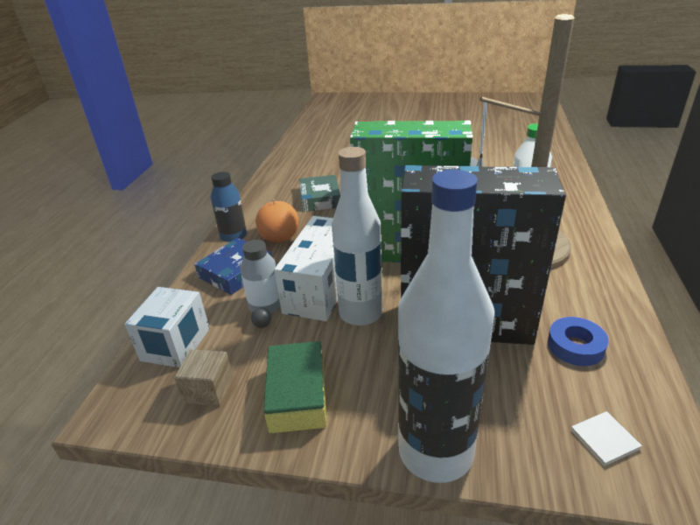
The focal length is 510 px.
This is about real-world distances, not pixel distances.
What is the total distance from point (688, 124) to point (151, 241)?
82.00 inches

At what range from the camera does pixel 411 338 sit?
0.40 m

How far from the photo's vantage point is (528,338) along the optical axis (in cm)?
62.7

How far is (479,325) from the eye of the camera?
1.271 ft

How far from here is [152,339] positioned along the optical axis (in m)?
0.61

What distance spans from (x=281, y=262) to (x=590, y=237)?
0.50 m

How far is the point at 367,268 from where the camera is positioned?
62.8 cm

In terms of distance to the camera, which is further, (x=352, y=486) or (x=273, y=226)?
(x=273, y=226)

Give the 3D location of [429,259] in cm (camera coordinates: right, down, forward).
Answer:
(5.9, -0.2, 38.4)

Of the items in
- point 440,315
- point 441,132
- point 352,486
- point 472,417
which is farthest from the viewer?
point 441,132

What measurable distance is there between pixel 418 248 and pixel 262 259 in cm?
21.3

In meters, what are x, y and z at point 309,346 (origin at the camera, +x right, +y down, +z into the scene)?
(-0.047, 0.097, 0.599)

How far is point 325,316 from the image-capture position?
68.3cm

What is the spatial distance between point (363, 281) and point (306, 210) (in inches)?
13.18

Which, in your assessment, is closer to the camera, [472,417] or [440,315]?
[440,315]

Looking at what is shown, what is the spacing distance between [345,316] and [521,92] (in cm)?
103.7

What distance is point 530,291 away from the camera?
23.11 inches

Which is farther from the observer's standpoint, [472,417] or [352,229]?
[352,229]

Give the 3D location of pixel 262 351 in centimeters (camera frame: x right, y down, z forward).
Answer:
(-11.1, 11.2, 65.0)

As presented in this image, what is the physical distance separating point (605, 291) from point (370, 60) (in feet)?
3.28

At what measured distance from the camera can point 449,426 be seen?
1.451ft

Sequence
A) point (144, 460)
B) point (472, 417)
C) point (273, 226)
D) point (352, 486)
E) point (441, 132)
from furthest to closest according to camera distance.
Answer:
point (273, 226)
point (441, 132)
point (144, 460)
point (352, 486)
point (472, 417)

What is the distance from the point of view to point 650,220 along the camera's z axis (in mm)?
2088
